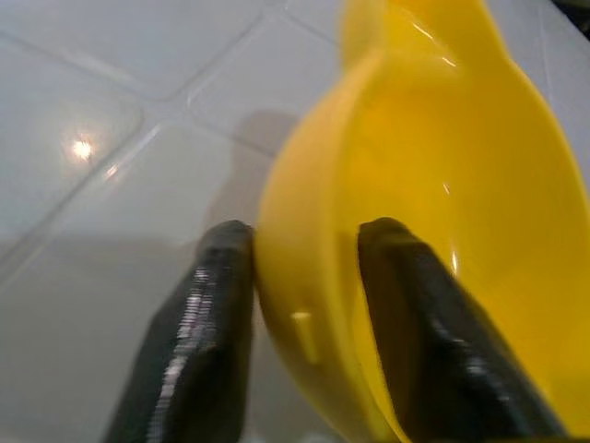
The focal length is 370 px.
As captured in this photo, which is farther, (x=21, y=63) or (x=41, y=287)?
(x=21, y=63)

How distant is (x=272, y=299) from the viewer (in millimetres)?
80

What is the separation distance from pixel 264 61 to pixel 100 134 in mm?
80

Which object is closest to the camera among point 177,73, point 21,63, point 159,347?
point 159,347

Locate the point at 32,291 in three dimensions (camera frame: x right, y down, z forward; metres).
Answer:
(-0.066, 0.019, 0.094)

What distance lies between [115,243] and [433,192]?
0.123 m

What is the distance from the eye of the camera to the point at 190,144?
134mm

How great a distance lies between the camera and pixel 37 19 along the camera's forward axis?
131mm

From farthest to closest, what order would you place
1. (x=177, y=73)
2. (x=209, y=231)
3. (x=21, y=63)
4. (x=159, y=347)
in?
(x=177, y=73), (x=21, y=63), (x=209, y=231), (x=159, y=347)

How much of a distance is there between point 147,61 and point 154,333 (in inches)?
4.56

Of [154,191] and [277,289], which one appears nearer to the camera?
[277,289]

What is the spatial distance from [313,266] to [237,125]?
9.1cm

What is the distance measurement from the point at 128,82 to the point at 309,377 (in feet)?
0.383

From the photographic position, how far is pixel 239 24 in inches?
6.79

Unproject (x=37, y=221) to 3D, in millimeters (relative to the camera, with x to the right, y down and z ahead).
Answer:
(-69, 2, 100)

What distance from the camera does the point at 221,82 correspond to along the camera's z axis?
151 mm

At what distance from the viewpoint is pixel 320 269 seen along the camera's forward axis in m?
0.071

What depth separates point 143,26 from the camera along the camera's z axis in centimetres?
14.9

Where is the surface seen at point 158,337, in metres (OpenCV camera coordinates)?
(-0.022, 0.020, 0.061)

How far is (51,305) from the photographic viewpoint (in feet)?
0.309

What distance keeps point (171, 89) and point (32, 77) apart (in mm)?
43

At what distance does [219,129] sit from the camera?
142 mm
